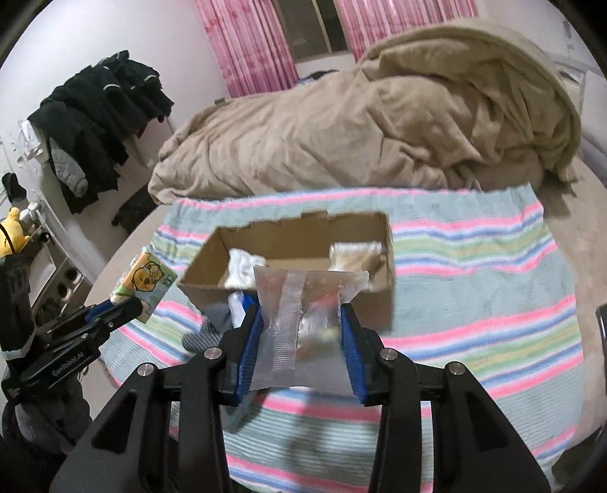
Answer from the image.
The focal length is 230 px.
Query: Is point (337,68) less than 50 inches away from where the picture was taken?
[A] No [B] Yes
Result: A
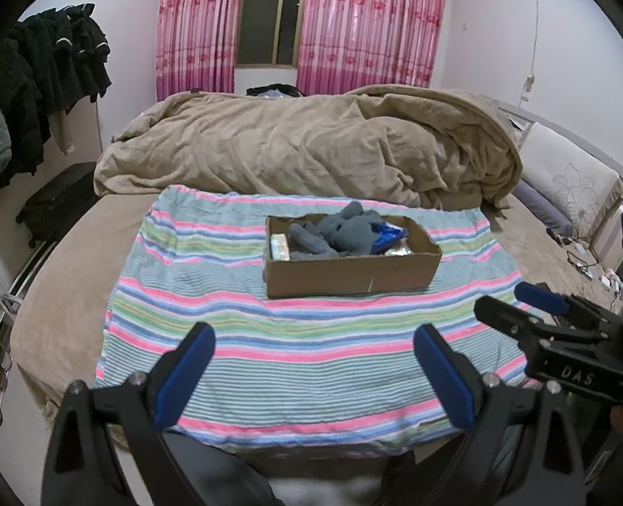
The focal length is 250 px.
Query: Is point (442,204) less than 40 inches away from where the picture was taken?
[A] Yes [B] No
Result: A
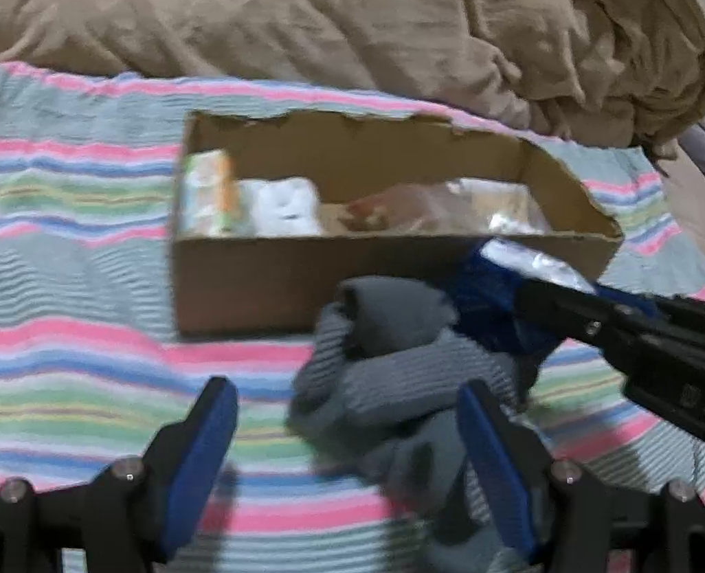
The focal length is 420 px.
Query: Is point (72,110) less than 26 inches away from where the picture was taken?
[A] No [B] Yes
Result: B
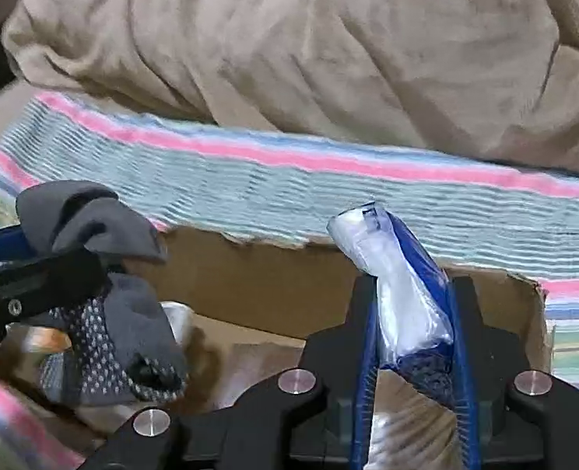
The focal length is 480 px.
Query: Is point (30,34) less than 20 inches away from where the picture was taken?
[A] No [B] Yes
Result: A
